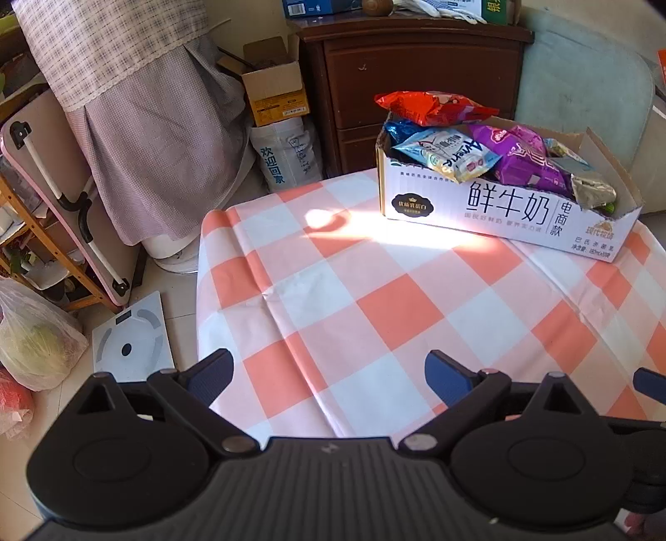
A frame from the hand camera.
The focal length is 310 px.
(1) Does the photo show an orange-and-white checked cloth?
Solution: Yes.
(2) Checking: how far is point (198, 177) from my camera right now? (in millimeters)
Solution: About 585 millimeters.
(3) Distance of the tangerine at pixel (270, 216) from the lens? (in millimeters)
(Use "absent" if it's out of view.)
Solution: absent
(4) Need depth of the red bag at pixel (432, 107) from the camera. (in millimeters)
(Use "absent" if it's out of view.)
Solution: About 241 millimeters.
(5) Check whether the camera can see a dark wooden cabinet.
Solution: Yes.
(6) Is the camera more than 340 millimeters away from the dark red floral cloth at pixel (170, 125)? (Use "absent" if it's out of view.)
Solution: absent
(7) Tell me if point (86, 304) is nearer to the camera than 400 millimeters.
Solution: No.
